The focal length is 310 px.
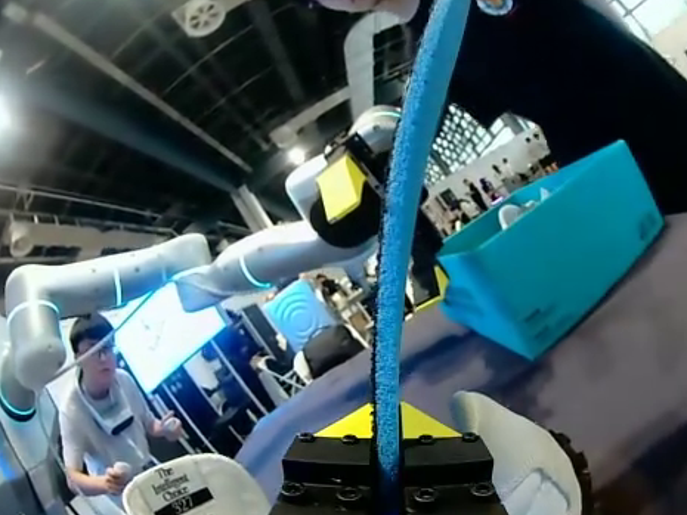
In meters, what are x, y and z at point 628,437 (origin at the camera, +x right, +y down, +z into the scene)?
(0.175, 0.110, 0.106)

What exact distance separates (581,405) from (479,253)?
0.168 meters

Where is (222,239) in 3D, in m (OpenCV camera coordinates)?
(-3.200, -0.516, 7.769)

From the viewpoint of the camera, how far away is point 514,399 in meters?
0.239

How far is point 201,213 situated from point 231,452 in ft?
19.554

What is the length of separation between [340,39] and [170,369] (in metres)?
5.916

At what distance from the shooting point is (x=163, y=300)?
6.554ft

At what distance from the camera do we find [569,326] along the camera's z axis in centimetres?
26.5

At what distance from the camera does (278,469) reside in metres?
0.432

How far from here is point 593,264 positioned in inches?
10.43

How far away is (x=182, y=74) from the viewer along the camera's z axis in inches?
150.22

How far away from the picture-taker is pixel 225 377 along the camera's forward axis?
2971mm

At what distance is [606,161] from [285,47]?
18.900 ft

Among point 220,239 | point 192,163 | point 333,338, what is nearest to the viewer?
point 333,338

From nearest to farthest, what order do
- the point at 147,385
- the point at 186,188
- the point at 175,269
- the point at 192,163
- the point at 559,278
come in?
1. the point at 559,278
2. the point at 175,269
3. the point at 147,385
4. the point at 192,163
5. the point at 186,188

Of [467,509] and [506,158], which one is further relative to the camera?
[506,158]

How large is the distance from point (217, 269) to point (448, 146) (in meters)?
7.858

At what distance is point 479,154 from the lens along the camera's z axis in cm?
689.7

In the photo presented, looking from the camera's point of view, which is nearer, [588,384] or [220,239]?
[588,384]

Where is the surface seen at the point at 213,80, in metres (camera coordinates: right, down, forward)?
(-2.295, -3.023, 4.344)

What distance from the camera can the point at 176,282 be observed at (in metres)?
0.604

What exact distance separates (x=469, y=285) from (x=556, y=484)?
0.934 ft

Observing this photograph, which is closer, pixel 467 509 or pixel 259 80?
pixel 467 509
